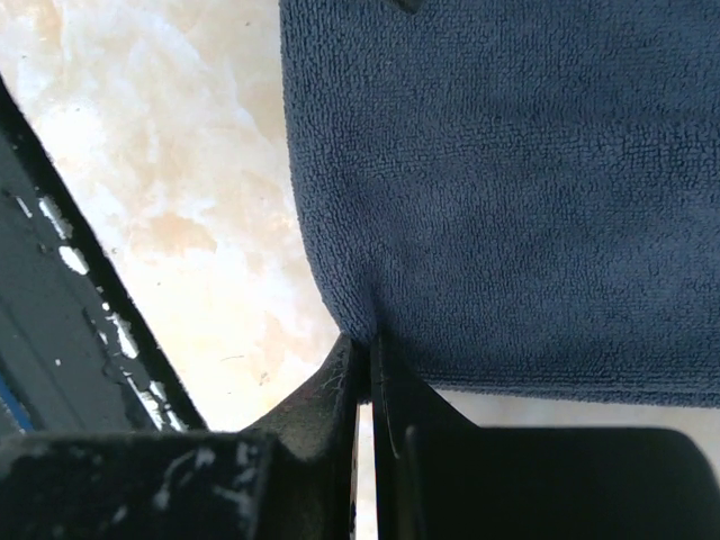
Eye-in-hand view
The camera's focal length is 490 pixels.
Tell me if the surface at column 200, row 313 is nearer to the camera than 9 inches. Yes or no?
Yes
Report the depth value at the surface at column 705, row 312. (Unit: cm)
Looking through the camera, the surface at column 705, row 312 is about 12.1 centimetres away.
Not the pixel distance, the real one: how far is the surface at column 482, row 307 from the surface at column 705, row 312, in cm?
From the surface at column 482, row 307 to the surface at column 705, row 312 it is 5.8 centimetres.
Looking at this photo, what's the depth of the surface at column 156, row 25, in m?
The camera sees the surface at column 156, row 25 at a depth of 0.147 metres.
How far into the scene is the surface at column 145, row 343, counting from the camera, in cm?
Seen from the camera, the surface at column 145, row 343 lies at a depth of 17.9 centimetres.
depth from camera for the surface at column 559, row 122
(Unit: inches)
The camera is separated from the surface at column 559, row 122 by 4.6 inches.
